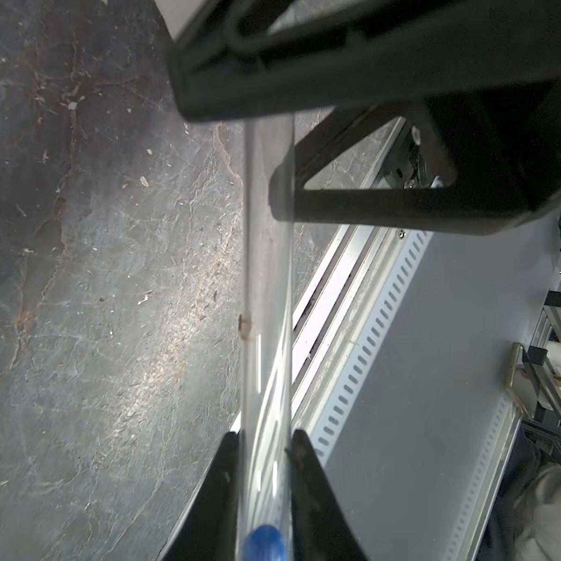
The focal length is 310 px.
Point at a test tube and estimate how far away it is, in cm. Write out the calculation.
Position in the image: (266, 318)
Endpoints: (240, 337), (291, 337)
Size in the image = 291 − 240 = 51 px
Real size ≈ 1.5 cm
Depth = focal length × real size ÷ size in the image = 310 × 1.5 ÷ 51 = 9.1 cm
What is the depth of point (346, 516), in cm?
34.3
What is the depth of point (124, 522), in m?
0.221
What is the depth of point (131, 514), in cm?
22.3
